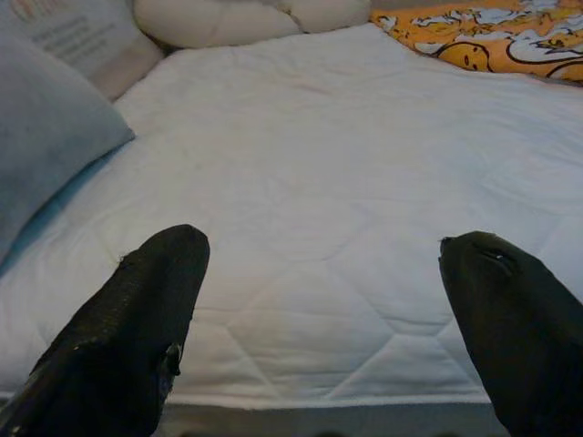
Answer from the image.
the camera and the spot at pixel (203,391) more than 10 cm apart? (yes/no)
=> yes
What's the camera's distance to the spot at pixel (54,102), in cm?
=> 50.9 cm
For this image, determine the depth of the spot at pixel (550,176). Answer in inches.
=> 16.8 in
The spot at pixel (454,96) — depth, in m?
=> 0.637 m
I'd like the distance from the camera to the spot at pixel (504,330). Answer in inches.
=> 2.9 in
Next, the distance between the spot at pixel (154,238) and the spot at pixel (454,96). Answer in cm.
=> 66.1 cm
